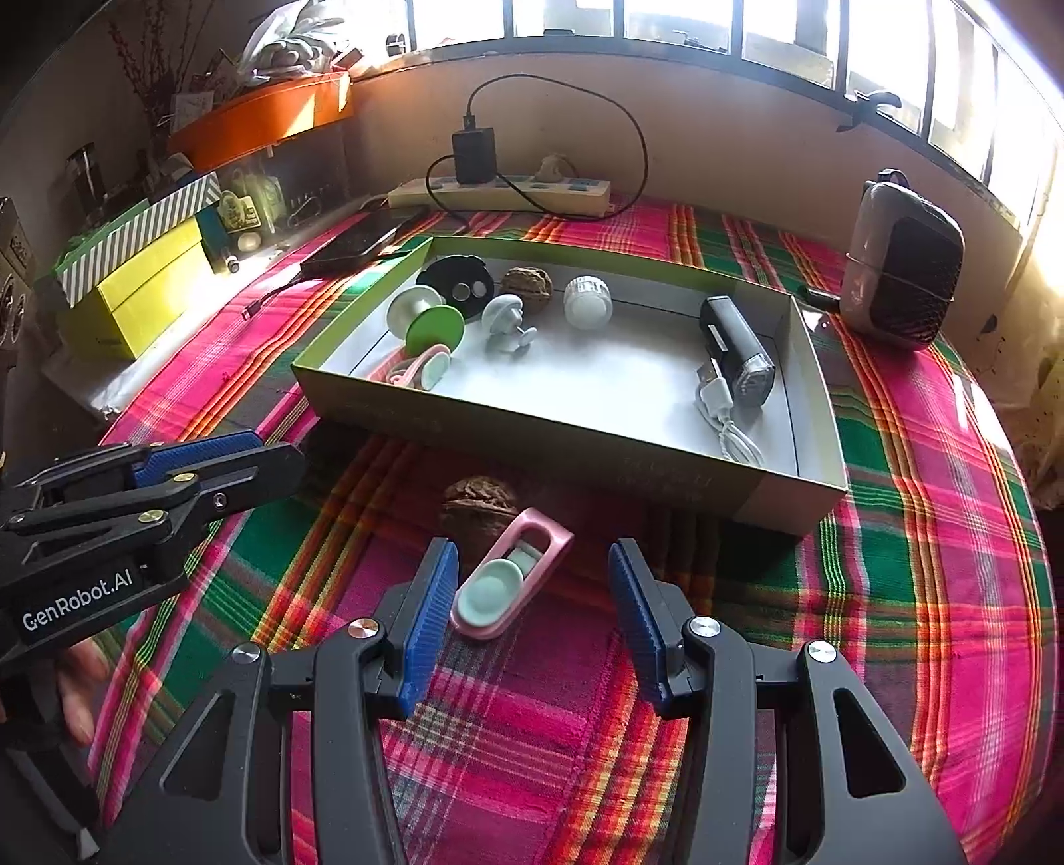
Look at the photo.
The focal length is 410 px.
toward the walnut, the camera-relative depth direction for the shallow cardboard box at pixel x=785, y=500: farther
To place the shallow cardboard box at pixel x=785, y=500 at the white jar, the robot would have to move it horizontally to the left in the image.
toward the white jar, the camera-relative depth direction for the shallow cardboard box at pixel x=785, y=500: farther
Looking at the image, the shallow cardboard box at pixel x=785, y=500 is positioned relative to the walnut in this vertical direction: down.
